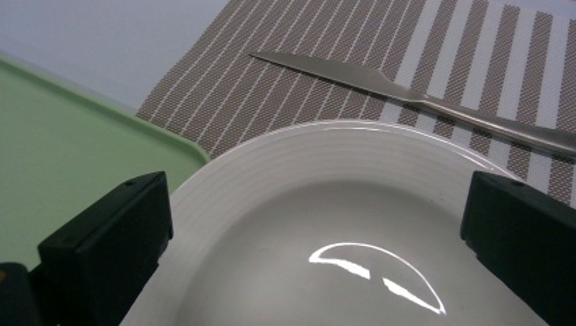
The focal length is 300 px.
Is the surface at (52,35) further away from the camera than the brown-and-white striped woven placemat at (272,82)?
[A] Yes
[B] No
A
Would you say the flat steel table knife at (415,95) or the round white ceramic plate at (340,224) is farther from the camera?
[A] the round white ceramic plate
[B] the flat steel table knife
B
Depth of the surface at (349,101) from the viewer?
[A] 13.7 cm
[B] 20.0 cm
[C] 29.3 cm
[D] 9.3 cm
B
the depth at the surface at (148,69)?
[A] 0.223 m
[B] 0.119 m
A
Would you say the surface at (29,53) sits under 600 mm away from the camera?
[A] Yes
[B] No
A
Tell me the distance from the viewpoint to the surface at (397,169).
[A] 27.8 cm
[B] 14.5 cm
B
